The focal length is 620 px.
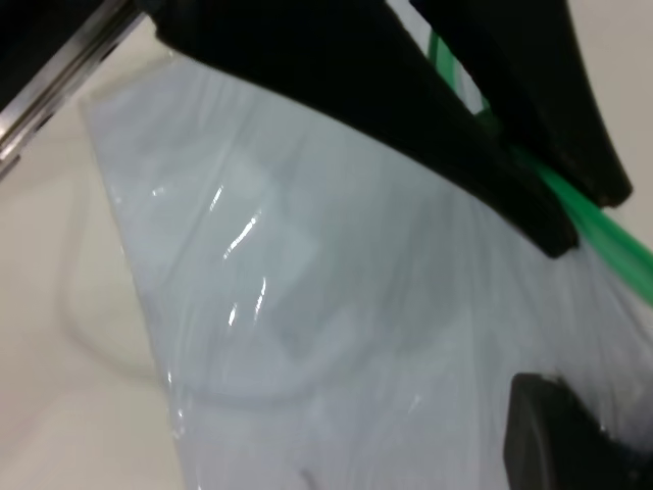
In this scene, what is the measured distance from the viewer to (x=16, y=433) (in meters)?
0.295

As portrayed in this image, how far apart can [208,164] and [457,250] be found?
0.456 ft

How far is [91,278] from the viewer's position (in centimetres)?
31.0

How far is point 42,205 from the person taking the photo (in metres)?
0.332

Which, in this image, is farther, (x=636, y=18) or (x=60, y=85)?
(x=60, y=85)

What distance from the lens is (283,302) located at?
26.0cm

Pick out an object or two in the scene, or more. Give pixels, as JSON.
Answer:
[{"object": "green strip", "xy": [602, 230]}]

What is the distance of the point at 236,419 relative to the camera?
25.7cm

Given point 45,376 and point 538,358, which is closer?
point 538,358

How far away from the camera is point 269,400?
25.2cm

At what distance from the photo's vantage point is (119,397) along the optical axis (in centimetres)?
28.6

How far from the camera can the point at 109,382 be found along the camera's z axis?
0.290 metres

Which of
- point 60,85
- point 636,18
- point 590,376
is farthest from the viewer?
point 60,85

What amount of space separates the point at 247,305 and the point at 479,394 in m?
0.103

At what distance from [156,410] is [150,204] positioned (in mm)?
102

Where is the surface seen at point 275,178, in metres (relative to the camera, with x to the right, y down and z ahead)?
(-0.021, -0.034, 0.288)

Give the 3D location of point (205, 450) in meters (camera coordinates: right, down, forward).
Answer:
(-0.049, 0.085, 0.264)

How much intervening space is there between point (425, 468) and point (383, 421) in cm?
2.2
